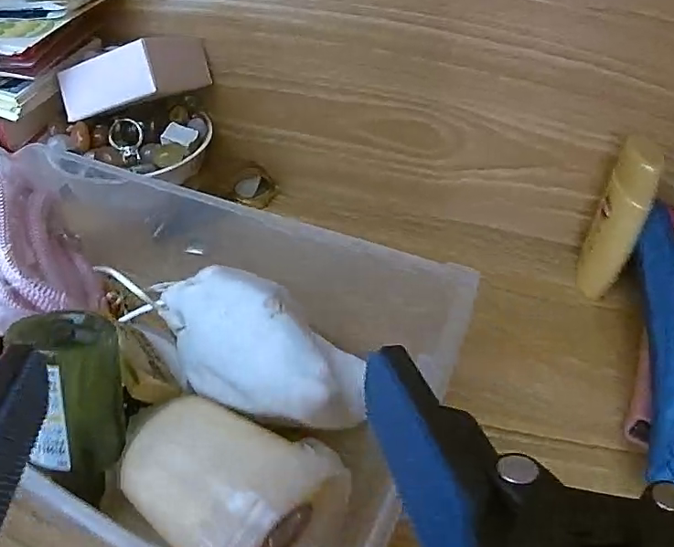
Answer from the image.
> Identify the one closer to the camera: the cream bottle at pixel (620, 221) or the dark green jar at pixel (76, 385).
The dark green jar.
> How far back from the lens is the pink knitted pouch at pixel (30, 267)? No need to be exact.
23 cm.
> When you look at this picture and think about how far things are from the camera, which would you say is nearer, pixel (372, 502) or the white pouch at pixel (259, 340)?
The white pouch at pixel (259, 340).
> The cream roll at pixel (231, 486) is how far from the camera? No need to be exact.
17 cm.
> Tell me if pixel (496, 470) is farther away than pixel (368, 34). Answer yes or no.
No.
